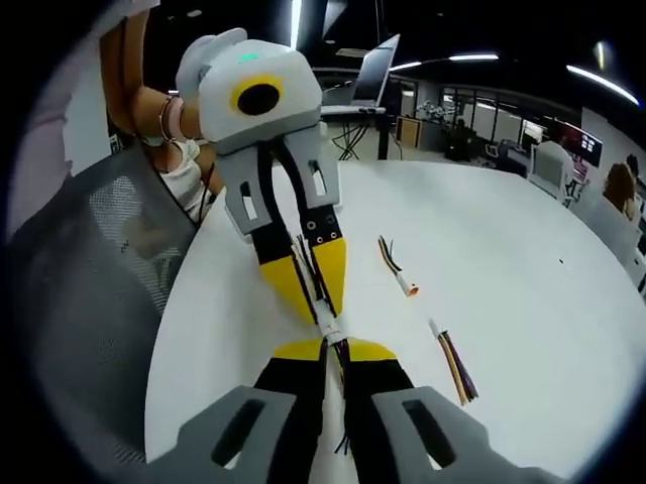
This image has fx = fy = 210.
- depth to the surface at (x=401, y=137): 414 centimeters
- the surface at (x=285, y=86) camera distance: 9 centimeters
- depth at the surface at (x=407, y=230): 28 centimeters
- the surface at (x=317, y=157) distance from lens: 13 centimeters
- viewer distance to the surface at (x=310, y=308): 13 centimeters
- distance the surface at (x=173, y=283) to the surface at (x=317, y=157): 23 centimeters
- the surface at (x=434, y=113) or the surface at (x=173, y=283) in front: the surface at (x=173, y=283)
